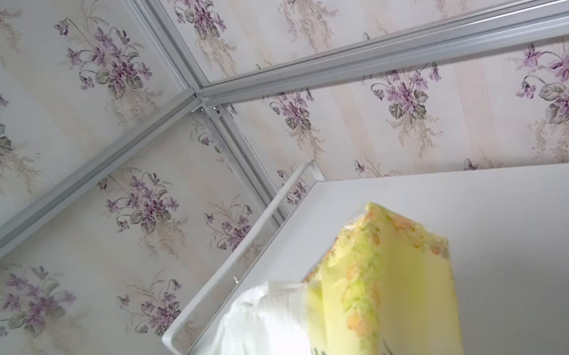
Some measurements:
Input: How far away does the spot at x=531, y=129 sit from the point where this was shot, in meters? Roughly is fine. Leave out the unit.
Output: 0.45
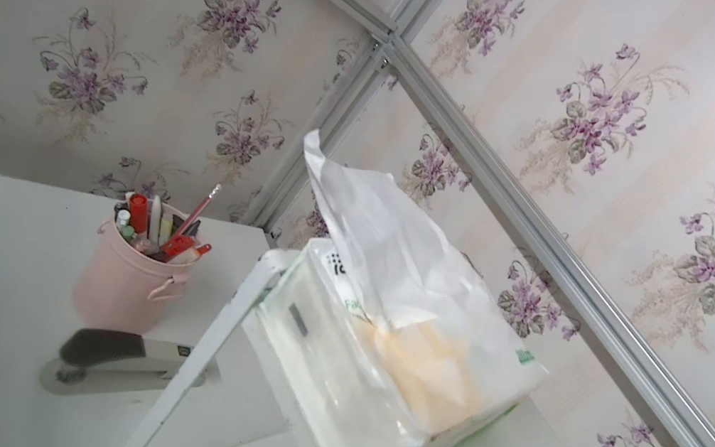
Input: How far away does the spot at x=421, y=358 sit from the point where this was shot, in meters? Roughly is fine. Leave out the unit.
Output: 0.19
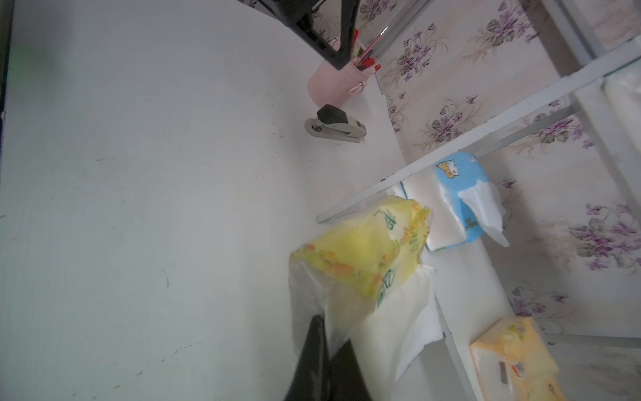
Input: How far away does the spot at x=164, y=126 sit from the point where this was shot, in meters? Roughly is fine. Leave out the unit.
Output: 0.30
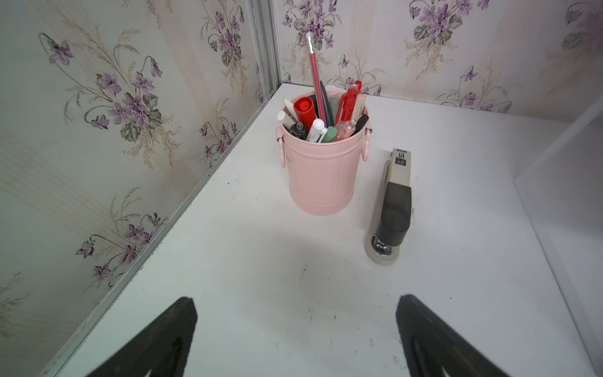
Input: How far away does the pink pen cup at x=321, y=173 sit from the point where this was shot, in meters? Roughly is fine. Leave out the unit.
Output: 0.22
